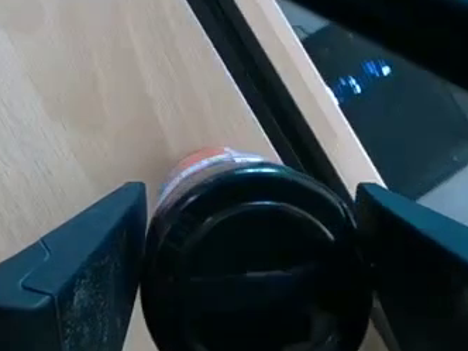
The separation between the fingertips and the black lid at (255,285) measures 0.026 m.
